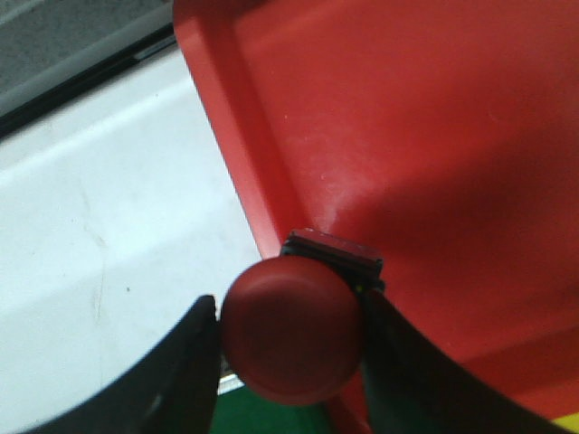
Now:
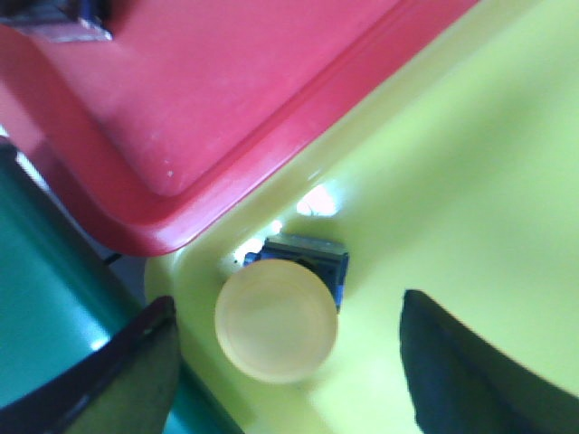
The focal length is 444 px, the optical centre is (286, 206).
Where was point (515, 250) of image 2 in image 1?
out of view
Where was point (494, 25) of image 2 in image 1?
out of view
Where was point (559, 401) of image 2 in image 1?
on the gripper
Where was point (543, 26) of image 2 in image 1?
out of view
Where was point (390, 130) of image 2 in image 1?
out of view
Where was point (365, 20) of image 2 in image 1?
out of view
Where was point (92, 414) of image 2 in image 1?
on the gripper
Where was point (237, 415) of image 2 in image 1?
out of view
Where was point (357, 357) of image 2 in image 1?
out of view
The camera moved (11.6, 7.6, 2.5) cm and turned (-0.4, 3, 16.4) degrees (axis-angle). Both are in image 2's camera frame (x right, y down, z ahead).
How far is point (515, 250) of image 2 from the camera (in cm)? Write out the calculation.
In image 1: out of view, so can't triangulate
Depth by eye ~ 19.5 cm
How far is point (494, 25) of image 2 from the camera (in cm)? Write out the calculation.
In image 1: out of view, so can't triangulate
Depth by eye ~ 18.2 cm
